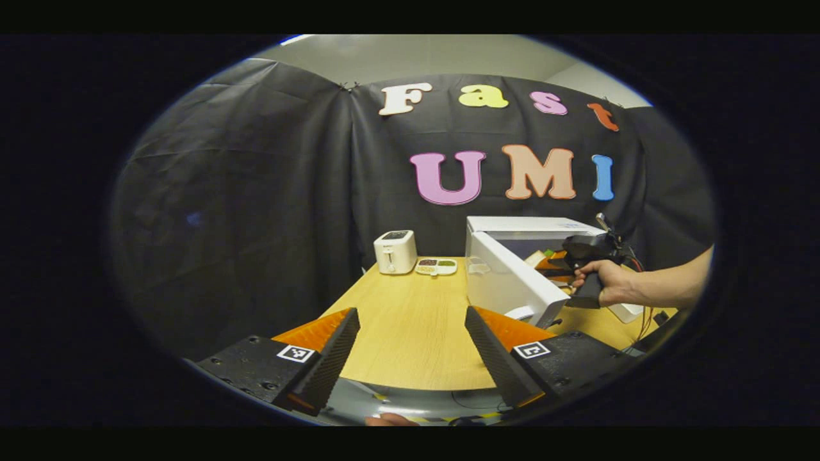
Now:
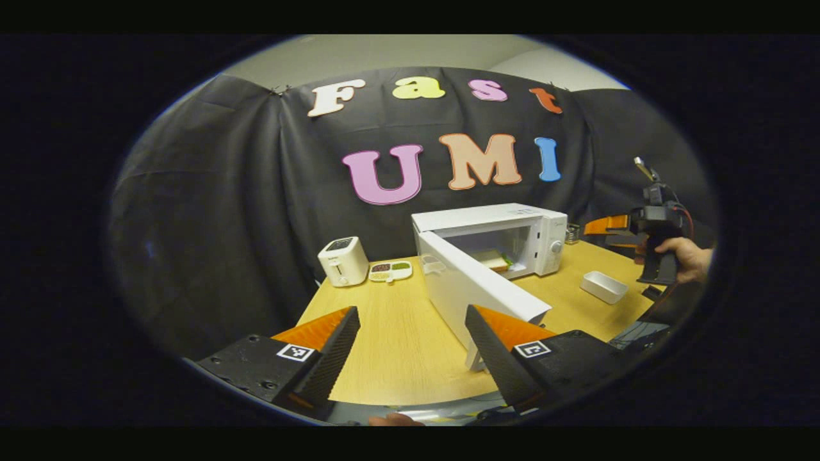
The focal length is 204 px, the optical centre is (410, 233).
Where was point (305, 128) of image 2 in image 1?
[376, 125]
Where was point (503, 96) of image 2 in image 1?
[563, 110]
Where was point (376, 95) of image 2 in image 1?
[443, 99]
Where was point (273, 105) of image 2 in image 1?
[344, 100]
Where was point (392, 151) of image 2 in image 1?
[457, 155]
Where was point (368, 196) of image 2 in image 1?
[429, 195]
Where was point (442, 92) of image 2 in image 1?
[505, 102]
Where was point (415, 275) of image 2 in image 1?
[458, 273]
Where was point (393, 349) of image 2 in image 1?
[424, 335]
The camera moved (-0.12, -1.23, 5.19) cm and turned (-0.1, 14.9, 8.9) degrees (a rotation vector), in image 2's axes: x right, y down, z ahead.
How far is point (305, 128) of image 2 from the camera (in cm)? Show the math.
Match in image 1: (376, 125)
Lens distortion: too large to triangulate
Estimated depth ≈ 67.7 cm
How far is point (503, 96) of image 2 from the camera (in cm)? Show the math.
Match in image 1: (563, 110)
Lens distortion: too large to triangulate
Estimated depth ≈ 69.6 cm
